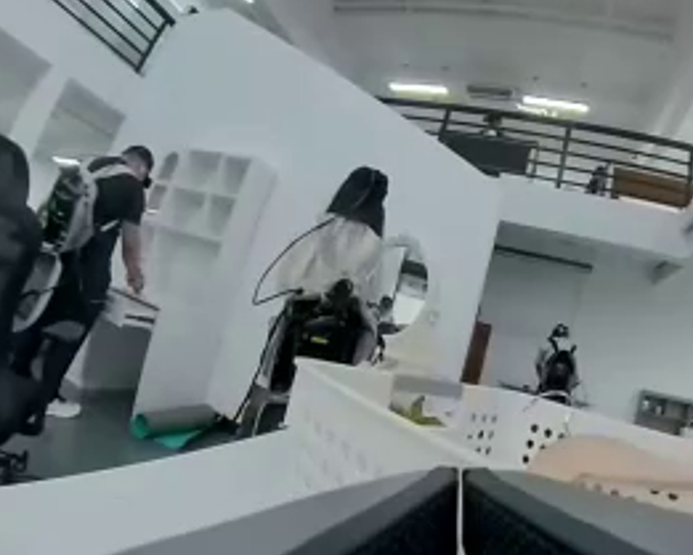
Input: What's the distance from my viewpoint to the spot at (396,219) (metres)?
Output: Depth: 2.561 m.
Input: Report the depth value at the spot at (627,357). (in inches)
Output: 156.0 in, roughly.
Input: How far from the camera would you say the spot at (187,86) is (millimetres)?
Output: 3611 mm.
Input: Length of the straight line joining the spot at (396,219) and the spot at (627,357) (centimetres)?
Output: Straight line: 358.4 cm.
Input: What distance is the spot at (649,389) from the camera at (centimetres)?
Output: I'd say 379.5 cm.
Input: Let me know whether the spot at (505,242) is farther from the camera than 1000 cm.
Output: No
